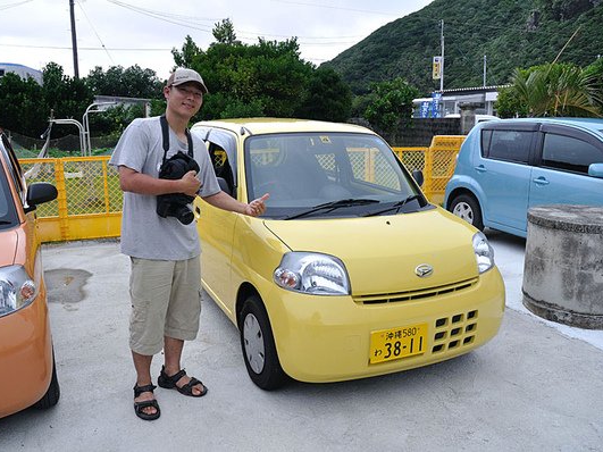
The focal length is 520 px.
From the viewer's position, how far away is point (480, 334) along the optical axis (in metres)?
3.09

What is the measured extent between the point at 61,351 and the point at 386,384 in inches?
89.9

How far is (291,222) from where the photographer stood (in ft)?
10.3

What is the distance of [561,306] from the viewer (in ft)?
13.4

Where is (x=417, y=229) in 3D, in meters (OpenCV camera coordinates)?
(0.70, 0.02, 3.13)

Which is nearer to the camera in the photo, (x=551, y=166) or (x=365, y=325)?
(x=365, y=325)

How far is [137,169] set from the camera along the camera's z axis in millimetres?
2604

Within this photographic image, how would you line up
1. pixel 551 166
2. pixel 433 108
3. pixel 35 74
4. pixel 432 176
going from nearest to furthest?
pixel 551 166 < pixel 432 176 < pixel 433 108 < pixel 35 74

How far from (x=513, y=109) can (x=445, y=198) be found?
863cm

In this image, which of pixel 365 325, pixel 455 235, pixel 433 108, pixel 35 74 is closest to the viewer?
pixel 365 325

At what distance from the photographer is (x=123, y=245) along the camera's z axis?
2.77 metres

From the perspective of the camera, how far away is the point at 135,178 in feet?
8.36

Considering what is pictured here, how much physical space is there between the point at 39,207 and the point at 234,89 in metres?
11.1

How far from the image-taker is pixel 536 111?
9.92m

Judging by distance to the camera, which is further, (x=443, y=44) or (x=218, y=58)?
(x=443, y=44)

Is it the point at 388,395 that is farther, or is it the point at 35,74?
the point at 35,74

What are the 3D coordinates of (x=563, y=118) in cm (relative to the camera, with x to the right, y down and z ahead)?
(301, -123, 590)

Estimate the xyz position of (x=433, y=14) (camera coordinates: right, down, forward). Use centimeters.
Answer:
(1306, -2097, 5111)

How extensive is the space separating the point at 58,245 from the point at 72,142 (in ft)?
52.2

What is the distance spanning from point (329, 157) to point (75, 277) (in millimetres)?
3172

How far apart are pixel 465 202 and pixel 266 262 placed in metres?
4.50

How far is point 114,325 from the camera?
418 centimetres

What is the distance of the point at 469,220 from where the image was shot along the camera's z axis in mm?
6690
